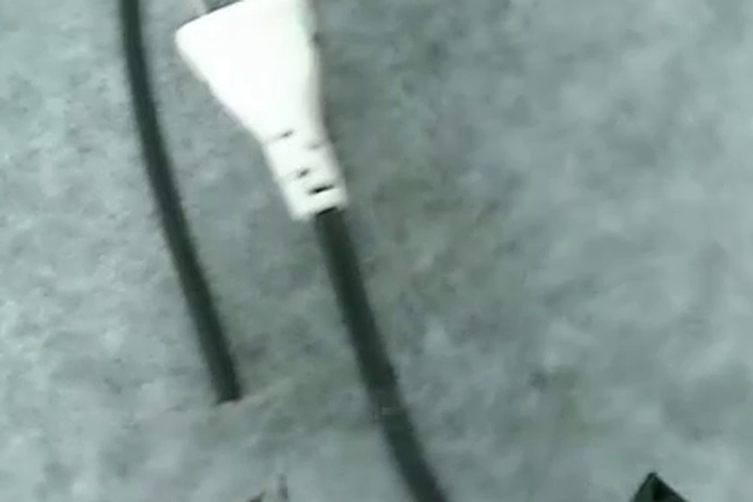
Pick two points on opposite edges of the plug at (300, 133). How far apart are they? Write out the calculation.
True size ≈ 4.2 cm
Edge pixels: (233, 3), (338, 206)
Size in the image = √((338 − 233)² + (206 − 3)²) = 229 px
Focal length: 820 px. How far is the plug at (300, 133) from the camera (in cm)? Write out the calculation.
Depth = focal length × true size ÷ size in the image = 820 × 4.2 ÷ 229 = 15.0 cm
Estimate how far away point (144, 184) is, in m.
0.16
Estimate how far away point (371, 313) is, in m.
0.16
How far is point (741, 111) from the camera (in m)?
0.15
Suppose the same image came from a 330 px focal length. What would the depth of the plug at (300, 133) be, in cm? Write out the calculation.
Depth = focal length × true size ÷ size in the image = 330 × 4.2 ÷ 229 = 6.1 cm
